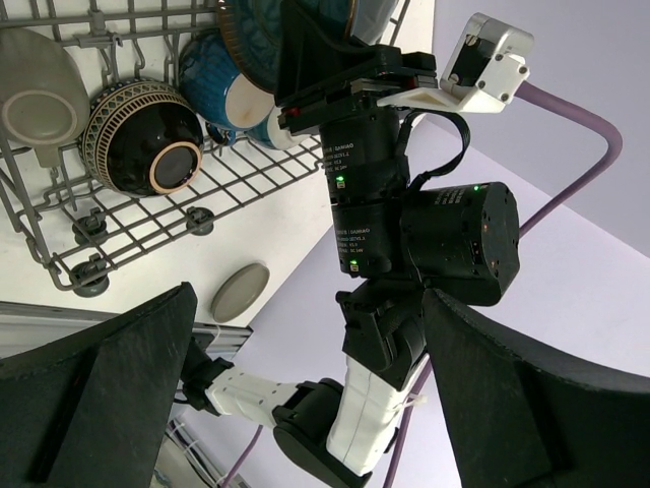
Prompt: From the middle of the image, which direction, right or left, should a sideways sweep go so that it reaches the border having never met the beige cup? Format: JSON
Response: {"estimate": "right"}

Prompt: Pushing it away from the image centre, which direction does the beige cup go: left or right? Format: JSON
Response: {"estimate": "left"}

